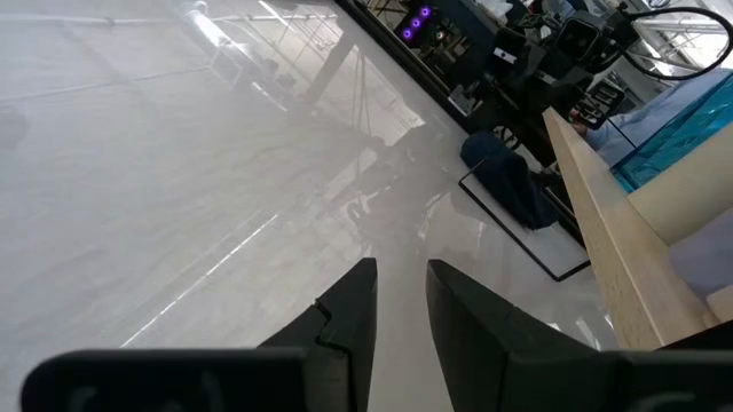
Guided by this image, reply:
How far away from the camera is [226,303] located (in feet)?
0.57

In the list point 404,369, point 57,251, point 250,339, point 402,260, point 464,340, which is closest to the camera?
point 464,340

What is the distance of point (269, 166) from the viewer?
0.798 ft

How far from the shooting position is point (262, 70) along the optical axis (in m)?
0.31

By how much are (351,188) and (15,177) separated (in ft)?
0.62

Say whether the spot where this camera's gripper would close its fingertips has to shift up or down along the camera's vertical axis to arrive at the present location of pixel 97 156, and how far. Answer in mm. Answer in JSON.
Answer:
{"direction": "up", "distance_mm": 45}

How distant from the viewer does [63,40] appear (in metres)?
0.20

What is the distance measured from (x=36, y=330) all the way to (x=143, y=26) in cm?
20.7

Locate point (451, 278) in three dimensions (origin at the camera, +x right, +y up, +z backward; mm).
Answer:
(20, -17, -89)

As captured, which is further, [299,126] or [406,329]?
[299,126]

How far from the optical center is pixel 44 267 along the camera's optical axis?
13.8cm

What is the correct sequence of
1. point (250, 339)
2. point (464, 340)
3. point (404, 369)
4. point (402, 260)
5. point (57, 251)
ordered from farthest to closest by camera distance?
point (402, 260) > point (404, 369) > point (250, 339) > point (57, 251) > point (464, 340)

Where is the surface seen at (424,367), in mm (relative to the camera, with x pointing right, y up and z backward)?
(34, -98, -228)

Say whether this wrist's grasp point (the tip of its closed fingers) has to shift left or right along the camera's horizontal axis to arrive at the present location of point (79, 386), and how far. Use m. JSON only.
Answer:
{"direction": "left", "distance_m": 0.038}

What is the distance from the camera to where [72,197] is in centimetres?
15.8

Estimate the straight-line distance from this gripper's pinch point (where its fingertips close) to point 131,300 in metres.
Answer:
0.12

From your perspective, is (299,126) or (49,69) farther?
(299,126)

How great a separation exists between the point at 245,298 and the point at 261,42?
0.850 ft

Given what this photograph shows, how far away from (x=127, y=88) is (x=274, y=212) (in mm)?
107

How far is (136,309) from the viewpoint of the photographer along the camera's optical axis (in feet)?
0.49

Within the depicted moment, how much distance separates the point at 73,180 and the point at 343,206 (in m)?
0.15

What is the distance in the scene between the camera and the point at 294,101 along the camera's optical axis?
311 mm

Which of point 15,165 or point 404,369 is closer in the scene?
point 15,165

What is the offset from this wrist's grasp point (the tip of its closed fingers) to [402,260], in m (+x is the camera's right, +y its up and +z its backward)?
(0.014, -0.018, -0.163)

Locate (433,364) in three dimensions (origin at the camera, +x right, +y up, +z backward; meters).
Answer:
(0.040, -0.098, -0.234)

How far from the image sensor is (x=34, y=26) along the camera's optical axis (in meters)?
0.19

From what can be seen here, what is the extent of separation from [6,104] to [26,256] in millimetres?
77
